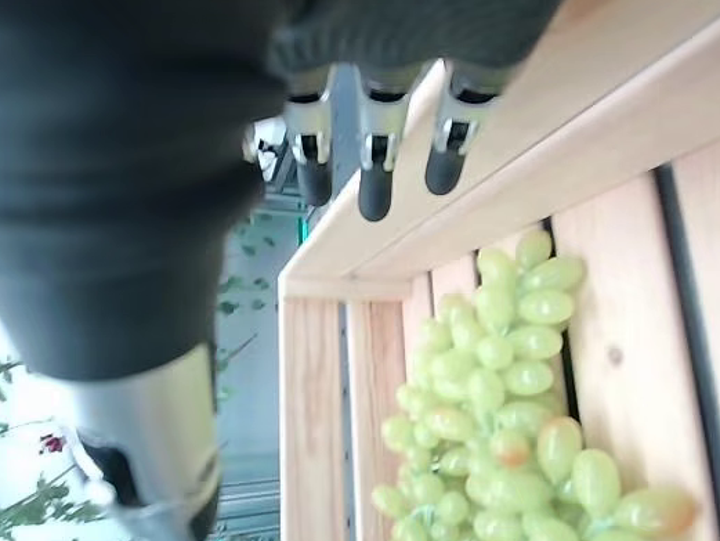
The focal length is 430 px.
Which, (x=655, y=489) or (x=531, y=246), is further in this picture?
(x=531, y=246)

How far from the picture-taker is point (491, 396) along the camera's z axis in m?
0.26

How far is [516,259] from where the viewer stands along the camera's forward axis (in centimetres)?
28.1

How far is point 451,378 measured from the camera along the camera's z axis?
10.97 inches

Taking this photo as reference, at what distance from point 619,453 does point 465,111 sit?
192mm

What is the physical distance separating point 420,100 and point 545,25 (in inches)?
3.55

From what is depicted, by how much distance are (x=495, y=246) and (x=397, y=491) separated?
0.19 metres

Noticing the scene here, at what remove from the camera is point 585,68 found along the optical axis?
0.517 ft

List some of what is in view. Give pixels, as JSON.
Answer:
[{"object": "green grapes", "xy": [503, 461]}]

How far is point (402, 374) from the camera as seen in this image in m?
0.43

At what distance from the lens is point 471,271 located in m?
0.34

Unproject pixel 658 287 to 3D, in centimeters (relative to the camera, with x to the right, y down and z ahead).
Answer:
(13.6, 0.8, 21.4)

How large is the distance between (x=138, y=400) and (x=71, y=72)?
0.04 m

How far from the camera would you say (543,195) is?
0.25 m

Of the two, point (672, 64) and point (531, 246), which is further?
point (531, 246)

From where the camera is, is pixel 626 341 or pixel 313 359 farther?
pixel 313 359

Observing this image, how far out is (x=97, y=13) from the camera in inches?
1.62

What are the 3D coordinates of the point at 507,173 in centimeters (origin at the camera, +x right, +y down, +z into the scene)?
(7.1, -4.6, 22.4)
